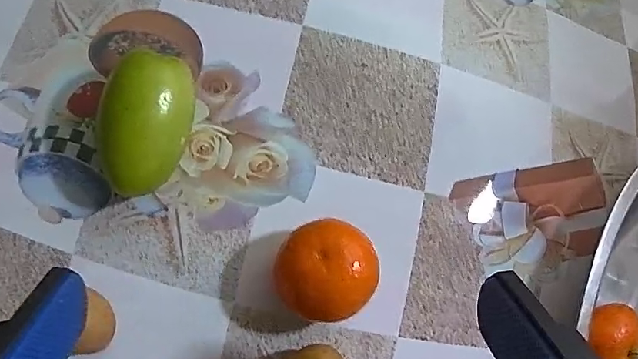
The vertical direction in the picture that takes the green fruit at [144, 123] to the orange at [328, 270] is down.
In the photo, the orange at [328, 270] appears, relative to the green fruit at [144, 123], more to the right.
